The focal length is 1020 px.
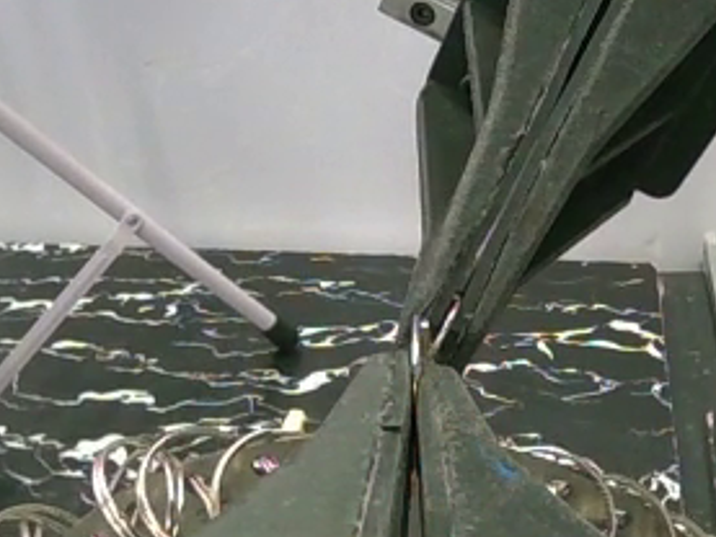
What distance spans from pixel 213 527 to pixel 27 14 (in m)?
0.79

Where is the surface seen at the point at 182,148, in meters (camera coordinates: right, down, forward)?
(-0.143, -0.099, 0.842)

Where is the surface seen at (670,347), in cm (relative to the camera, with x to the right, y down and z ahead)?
(21.7, 5.5, 69.0)

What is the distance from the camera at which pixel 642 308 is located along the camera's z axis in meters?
0.73

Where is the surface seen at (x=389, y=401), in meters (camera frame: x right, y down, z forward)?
(0.004, 0.017, 0.126)

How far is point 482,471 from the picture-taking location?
9.8 cm

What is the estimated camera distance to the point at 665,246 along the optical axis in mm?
803

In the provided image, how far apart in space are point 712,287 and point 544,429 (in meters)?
0.22

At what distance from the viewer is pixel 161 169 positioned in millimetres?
857

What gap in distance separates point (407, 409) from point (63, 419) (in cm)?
57.9

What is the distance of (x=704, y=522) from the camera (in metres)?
0.54

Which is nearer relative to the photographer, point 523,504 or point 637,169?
point 523,504

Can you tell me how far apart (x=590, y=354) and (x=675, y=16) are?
540 mm

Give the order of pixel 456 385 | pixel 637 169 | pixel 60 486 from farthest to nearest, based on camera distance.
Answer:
pixel 60 486 > pixel 637 169 > pixel 456 385

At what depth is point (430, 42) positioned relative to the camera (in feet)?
2.47

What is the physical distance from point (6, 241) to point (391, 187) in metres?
0.34

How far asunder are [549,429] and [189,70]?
0.40m

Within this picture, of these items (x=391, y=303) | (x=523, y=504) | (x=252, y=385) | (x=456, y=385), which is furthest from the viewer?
(x=391, y=303)

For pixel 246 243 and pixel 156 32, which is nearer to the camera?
pixel 156 32

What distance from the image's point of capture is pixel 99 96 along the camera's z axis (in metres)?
0.83

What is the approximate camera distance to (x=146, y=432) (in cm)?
64.6

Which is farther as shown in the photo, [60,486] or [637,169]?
[60,486]

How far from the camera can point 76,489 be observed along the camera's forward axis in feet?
1.98
